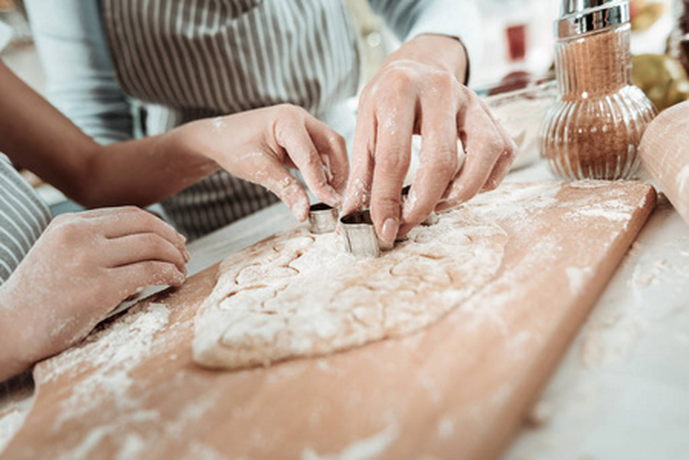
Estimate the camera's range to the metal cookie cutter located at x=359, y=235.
Looks like 0.44 metres.

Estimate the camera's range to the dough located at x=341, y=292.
Looks like 0.39 metres.

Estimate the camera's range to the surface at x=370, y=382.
Looks like 0.30 metres.

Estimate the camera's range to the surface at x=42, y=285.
Looks like 0.39 metres.

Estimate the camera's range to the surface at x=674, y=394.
Looks like 0.27 metres.

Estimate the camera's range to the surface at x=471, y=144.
Looks like 0.41 metres.

